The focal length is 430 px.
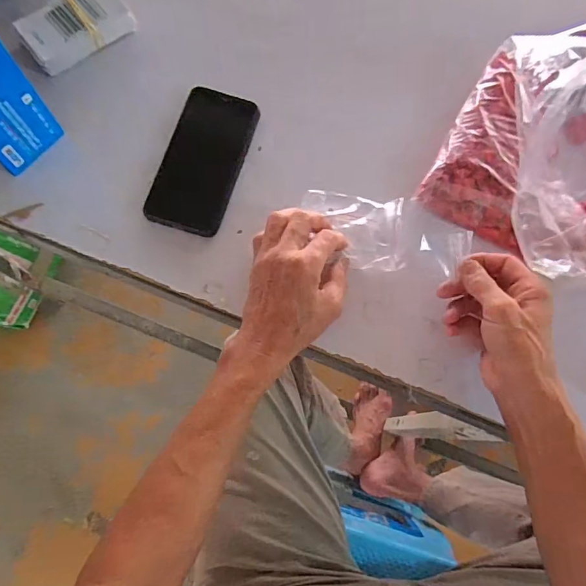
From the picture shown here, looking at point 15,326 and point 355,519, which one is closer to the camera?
point 355,519

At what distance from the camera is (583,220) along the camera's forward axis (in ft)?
1.39

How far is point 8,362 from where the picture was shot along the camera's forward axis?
4.090 feet

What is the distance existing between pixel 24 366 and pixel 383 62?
47.86 inches

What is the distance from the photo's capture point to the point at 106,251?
0.45m

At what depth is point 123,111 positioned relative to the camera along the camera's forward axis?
0.51 meters

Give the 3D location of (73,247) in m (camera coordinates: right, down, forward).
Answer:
(-0.216, -0.040, 0.451)

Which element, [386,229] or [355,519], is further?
[355,519]

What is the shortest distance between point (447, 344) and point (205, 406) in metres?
0.24

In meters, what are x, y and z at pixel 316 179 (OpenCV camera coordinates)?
(0.027, -0.116, 0.487)

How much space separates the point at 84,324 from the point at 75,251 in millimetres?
876

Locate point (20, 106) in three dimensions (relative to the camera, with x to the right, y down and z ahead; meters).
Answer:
(-0.251, -0.166, 0.444)

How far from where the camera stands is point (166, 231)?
0.46 meters

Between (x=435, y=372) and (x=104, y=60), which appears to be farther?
(x=104, y=60)

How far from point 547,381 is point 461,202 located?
206 mm

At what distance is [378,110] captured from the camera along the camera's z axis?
51.9cm

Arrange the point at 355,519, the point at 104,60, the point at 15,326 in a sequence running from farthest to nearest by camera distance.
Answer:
1. the point at 15,326
2. the point at 355,519
3. the point at 104,60

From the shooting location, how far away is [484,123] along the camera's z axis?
18.63 inches

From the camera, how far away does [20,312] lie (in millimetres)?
1181

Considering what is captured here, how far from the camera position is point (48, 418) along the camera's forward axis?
3.944ft

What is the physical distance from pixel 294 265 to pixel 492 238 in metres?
0.23

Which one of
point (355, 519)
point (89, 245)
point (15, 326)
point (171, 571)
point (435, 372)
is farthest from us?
point (15, 326)

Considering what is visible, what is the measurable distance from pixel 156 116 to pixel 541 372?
466 mm
